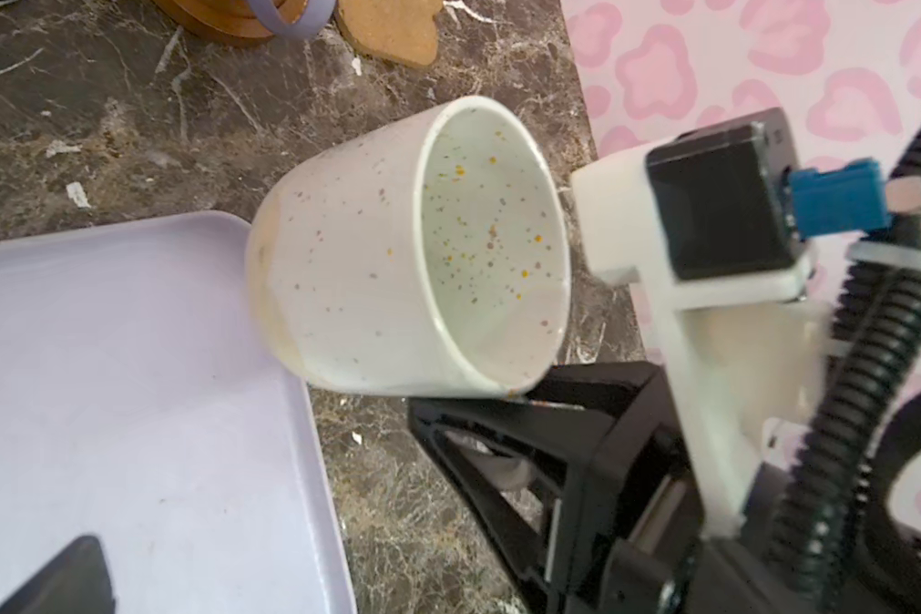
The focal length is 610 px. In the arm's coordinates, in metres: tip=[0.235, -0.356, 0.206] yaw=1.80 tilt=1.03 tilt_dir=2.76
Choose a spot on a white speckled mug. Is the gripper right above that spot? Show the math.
White speckled mug: pixel (376, 262)
Spot straight below the gripper: (27, 498)
Error right in the image ≈ 0.042 m
Error up in the image ≈ 0.063 m
Image right, in the arm's axes = (cos(yaw), sin(yaw)) = (cos(1.80), sin(1.80)) = (-0.227, 0.974)
Image up, in the arm's axes = (-sin(yaw), cos(yaw)) = (-0.974, -0.227)
Move = error right × image right + error up × image up = 0.042 × (-0.227, 0.974) + 0.063 × (-0.974, -0.227) = (-0.071, 0.027) m
Target = tip + move = (0.235, -0.356) + (-0.071, 0.027) = (0.164, -0.329) m
Distance to move = √((-0.071)² + 0.027²) = 0.076 m
Lined up (within 0.02 m)? 0.076 ≥ 0.02, so no
